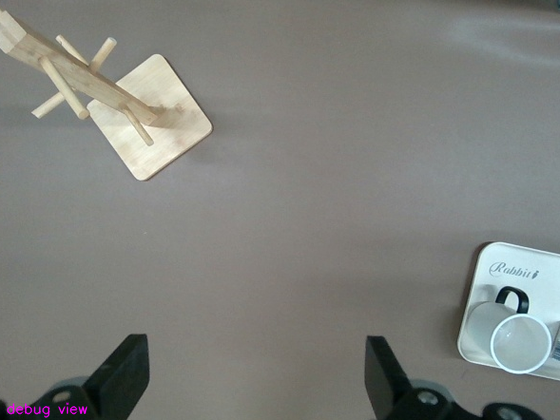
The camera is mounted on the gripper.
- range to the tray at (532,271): 0.65m.
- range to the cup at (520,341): 0.61m.
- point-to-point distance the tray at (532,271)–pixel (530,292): 0.04m.
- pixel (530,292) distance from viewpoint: 0.65m.
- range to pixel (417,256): 0.65m.
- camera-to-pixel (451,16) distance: 0.63m.
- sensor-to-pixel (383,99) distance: 0.64m.
